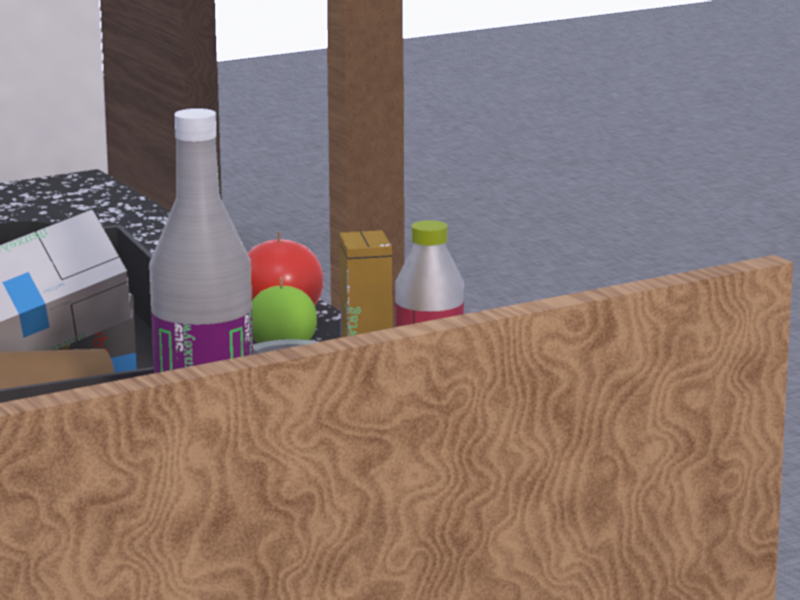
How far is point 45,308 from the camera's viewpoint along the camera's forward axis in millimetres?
1852

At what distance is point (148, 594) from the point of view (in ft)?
4.54

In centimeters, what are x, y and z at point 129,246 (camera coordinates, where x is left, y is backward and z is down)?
(25.7, -214.8, -5.1)

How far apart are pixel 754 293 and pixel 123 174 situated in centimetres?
363.7

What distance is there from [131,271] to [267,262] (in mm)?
142

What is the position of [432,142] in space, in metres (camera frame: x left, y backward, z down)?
(-0.086, -5.983, -0.417)

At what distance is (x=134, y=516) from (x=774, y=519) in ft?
1.67

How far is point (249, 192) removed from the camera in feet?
18.14

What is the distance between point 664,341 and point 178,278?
37.1 centimetres

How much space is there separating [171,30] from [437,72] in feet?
7.02

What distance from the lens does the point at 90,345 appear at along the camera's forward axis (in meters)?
1.97

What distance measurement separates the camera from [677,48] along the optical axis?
7.08 metres

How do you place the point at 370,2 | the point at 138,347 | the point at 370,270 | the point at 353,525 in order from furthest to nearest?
the point at 370,2
the point at 138,347
the point at 370,270
the point at 353,525

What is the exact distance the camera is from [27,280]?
1859 mm

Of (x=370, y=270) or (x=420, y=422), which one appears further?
(x=370, y=270)

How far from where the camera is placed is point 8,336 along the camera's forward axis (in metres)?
1.86

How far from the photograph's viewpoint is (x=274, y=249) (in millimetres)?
2113

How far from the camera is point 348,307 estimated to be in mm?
1804

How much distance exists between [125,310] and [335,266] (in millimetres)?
1802

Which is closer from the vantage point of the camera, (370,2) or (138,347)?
(138,347)

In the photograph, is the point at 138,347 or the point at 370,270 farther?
the point at 138,347

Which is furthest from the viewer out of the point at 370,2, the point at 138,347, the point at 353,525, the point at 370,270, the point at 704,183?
the point at 704,183

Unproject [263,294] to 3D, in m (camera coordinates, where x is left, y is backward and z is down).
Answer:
(0.124, -2.046, -0.005)
